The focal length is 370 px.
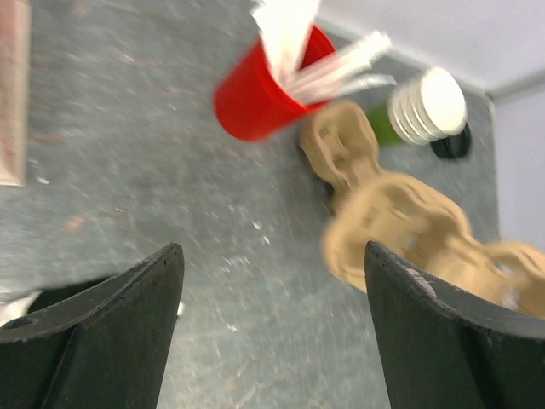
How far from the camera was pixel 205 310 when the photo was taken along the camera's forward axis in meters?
0.477

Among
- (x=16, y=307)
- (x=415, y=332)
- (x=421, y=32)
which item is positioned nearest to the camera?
(x=415, y=332)

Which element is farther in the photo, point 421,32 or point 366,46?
point 421,32

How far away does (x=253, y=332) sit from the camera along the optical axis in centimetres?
50.4

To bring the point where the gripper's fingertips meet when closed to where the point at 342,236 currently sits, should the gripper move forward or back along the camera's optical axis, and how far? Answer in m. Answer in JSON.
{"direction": "forward", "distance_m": 0.166}

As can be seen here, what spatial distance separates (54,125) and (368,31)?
54.9 cm

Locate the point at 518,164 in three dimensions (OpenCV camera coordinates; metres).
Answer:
(0.560, -0.092, 0.825)

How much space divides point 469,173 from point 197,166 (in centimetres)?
60.0

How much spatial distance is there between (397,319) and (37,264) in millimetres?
411

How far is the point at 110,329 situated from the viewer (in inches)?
3.27

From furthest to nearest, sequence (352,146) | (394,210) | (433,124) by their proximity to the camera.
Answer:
1. (352,146)
2. (433,124)
3. (394,210)

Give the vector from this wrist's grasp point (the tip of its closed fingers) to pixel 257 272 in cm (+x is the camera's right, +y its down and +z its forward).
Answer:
(-2.1, 7.6, 36.9)

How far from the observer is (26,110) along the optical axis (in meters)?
0.410

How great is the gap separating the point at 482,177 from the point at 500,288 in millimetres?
578

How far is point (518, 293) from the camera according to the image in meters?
0.311

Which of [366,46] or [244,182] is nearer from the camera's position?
[366,46]

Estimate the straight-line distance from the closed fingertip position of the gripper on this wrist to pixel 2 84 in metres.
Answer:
0.285

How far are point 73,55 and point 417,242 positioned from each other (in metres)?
0.437

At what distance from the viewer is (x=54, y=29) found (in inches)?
17.02

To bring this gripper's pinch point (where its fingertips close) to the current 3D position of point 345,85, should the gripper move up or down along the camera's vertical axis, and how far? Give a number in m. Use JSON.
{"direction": "up", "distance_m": 0.153}

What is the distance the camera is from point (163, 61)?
490mm

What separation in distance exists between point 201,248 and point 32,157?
0.715 ft

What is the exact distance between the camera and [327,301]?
0.568m

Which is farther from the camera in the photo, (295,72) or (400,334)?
(295,72)

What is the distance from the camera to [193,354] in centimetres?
46.3

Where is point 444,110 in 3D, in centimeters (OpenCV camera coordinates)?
(23.9, -13.1, 50.8)

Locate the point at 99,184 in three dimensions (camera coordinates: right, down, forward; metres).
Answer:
(-0.204, -0.024, 0.436)
